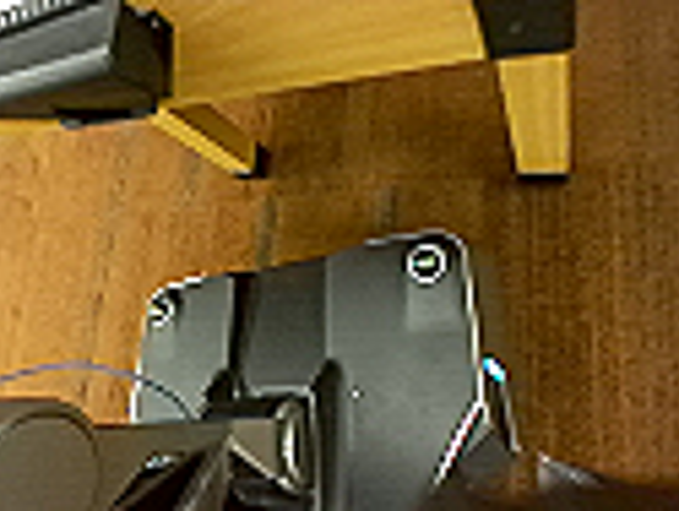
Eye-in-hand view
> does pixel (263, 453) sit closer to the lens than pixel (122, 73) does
no
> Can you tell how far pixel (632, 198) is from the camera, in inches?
34.2 in
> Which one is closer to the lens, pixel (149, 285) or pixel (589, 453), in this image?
pixel (589, 453)
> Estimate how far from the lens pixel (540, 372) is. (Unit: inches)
34.3 in
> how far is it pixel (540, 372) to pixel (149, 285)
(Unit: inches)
40.2 in
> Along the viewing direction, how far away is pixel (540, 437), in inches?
33.5 in
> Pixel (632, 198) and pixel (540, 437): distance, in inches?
17.2 in
